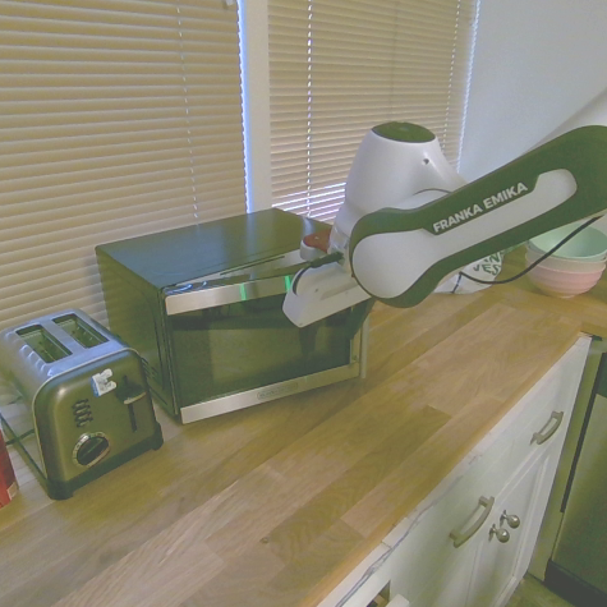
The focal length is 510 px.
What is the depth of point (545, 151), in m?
0.37
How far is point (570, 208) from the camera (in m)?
0.37
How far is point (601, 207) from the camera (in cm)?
36.7
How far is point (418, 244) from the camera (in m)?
0.45
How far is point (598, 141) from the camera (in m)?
0.35
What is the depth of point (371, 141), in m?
0.54
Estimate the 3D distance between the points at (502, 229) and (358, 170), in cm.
20.0
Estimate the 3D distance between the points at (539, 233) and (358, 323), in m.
0.39
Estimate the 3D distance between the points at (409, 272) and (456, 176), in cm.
14.2
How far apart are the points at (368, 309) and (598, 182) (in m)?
0.42
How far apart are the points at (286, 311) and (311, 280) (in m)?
0.06
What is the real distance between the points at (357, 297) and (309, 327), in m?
0.08
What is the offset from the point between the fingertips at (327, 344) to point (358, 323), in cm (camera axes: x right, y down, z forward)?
4.6, -3.1, -0.7
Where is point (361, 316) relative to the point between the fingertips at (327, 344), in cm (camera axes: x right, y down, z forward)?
4.8, -4.3, -1.9
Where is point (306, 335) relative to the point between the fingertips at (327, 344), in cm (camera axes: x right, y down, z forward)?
-3.4, -1.8, -6.2
